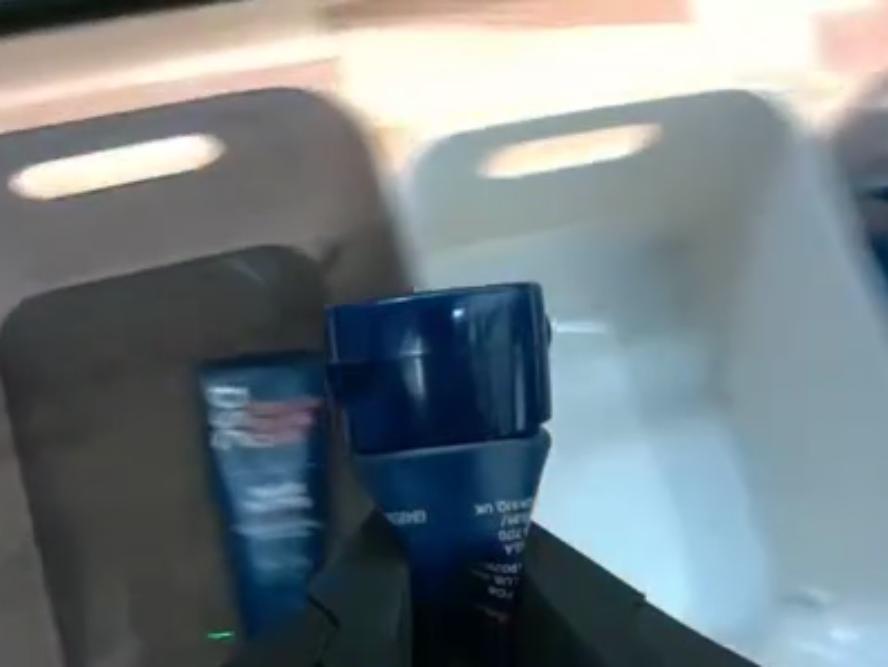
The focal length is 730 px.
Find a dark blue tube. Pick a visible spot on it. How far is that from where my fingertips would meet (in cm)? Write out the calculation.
Where the fingertips would meet: pixel (451, 535), depth ≈ 11.0 cm
Dark blue tube: pixel (267, 388), depth ≈ 27.1 cm
Forward = object depth - fingertip depth = 27.1 - 11.0 = 16.1 cm
Right of the fingertips ≈ -5.4 cm
Down from the fingertips ≈ -2.7 cm
Distance = √(forward² + right² + down²) = √(16.1² + (-5.4)² + (-2.7)²) = 17.2 cm
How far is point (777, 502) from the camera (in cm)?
27.6
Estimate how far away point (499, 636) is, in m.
0.082
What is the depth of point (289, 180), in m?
0.297
